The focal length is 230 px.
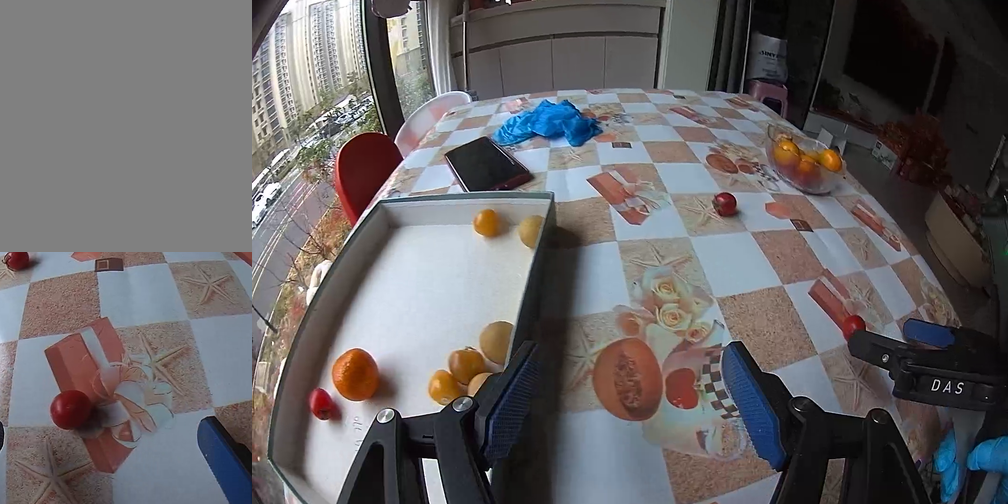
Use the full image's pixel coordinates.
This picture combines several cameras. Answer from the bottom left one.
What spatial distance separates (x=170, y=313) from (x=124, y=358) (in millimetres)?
50

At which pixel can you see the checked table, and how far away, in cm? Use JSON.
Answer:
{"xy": [142, 291], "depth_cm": 17.5}

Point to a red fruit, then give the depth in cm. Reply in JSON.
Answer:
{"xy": [70, 408], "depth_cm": 11.9}

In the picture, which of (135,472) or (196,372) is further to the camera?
(196,372)

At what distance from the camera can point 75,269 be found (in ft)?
0.627

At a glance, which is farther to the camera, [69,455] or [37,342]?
[37,342]

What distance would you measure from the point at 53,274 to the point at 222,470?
0.658ft

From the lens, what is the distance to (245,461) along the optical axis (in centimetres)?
7.5

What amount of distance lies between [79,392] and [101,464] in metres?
0.042

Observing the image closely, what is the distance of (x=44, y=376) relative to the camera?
0.148 m

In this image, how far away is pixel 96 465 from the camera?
12.4 centimetres

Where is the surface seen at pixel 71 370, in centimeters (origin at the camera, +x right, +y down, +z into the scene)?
(-3.5, -0.4, 14.9)

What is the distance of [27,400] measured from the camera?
14.1 cm

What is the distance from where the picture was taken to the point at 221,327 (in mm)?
158

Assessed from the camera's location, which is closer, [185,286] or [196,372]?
[196,372]

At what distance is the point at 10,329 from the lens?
0.166m

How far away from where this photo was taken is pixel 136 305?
0.169 m

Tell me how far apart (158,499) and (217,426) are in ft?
0.166

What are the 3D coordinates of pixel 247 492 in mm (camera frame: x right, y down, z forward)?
(43, 40, 65)
